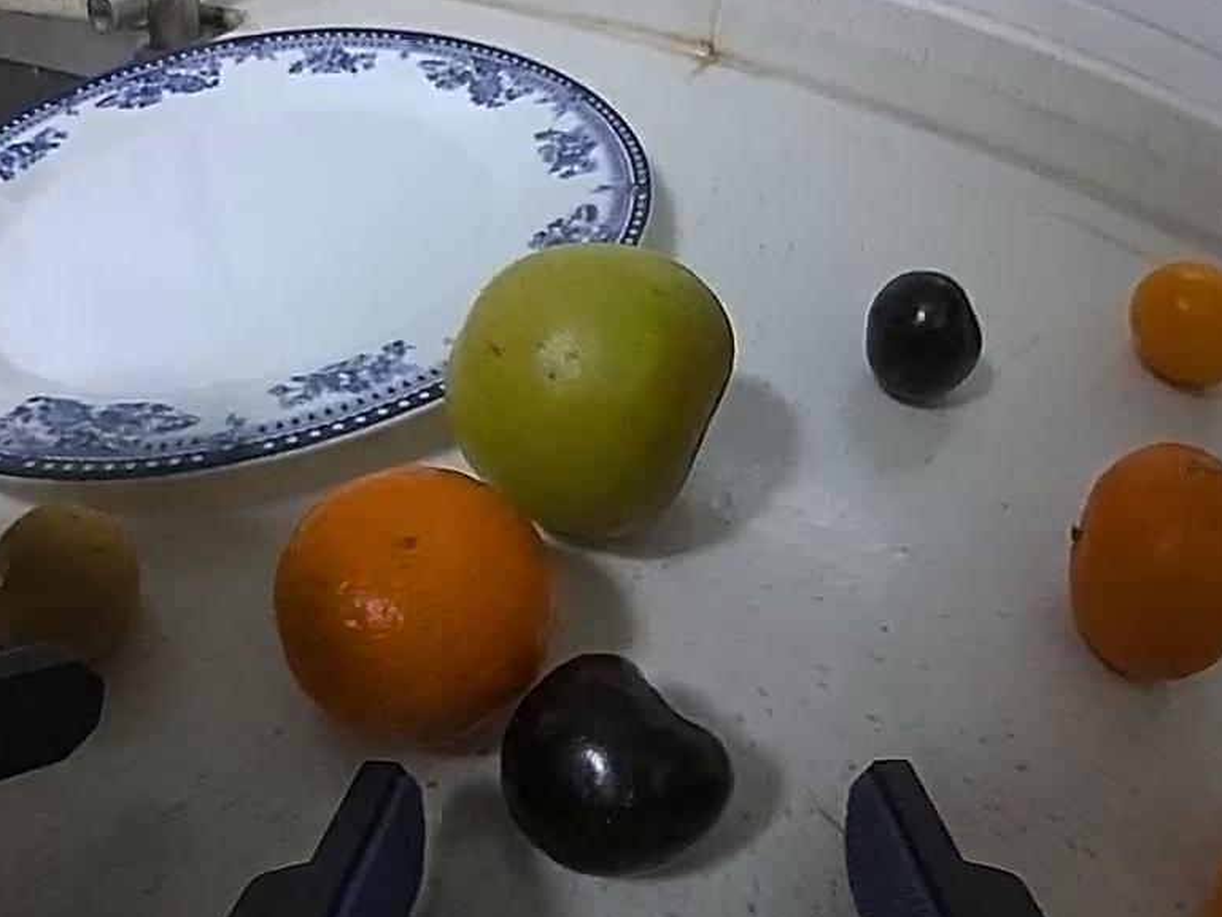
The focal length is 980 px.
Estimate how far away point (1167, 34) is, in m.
0.259
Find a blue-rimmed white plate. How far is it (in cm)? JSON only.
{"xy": [574, 158], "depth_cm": 25.0}
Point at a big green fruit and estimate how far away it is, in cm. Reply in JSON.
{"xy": [590, 388], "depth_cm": 14.4}
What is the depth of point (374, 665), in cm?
12.4
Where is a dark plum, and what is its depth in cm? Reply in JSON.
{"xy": [614, 765], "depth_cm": 12.0}
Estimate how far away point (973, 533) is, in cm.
18.4
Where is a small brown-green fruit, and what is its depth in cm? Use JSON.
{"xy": [61, 582], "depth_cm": 13.1}
